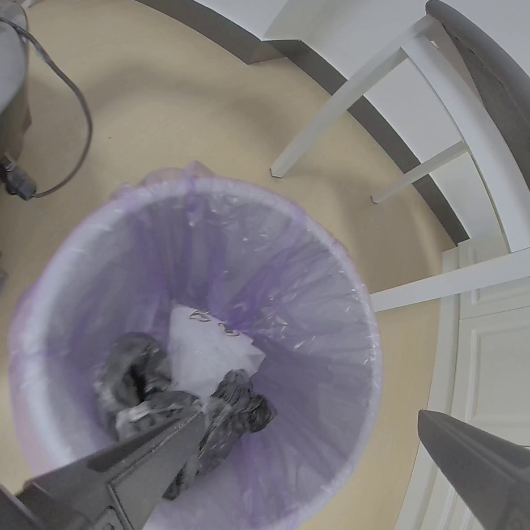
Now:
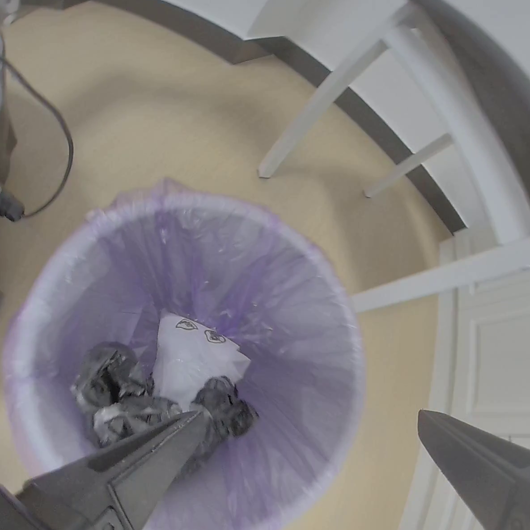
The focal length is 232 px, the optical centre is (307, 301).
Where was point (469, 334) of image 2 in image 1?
[470, 342]
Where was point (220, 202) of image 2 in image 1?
[251, 190]
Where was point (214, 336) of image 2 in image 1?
[228, 329]
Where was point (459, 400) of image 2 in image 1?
[458, 407]
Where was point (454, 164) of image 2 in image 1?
[460, 175]
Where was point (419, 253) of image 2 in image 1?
[423, 261]
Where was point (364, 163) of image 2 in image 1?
[373, 169]
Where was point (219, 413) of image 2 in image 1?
[239, 407]
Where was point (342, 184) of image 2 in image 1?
[351, 189]
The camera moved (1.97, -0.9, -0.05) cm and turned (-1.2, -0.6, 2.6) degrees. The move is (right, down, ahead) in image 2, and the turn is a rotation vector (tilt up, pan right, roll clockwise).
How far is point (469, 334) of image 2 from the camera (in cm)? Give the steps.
In image 1: (470, 342)
Lens distortion: too large to triangulate
Estimated depth ≈ 63.4 cm
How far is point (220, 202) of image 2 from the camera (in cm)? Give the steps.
In image 1: (251, 190)
Lens distortion: too large to triangulate
Estimated depth ≈ 14.6 cm
